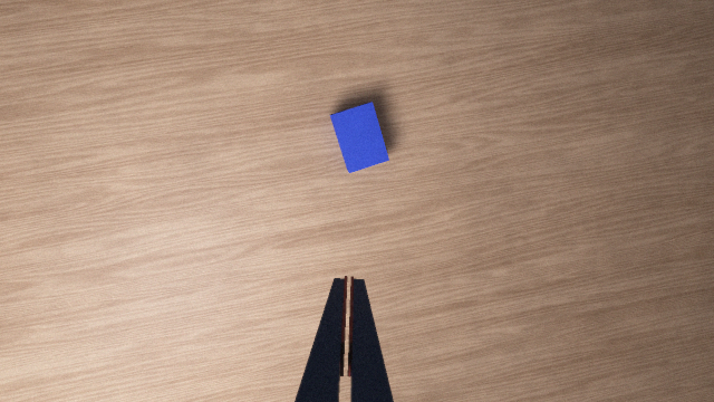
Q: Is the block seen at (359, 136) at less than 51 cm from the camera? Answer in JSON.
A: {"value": true}
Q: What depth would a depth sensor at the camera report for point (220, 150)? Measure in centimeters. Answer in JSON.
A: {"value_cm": 33.9}
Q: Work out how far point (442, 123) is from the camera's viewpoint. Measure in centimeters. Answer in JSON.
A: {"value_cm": 35.5}
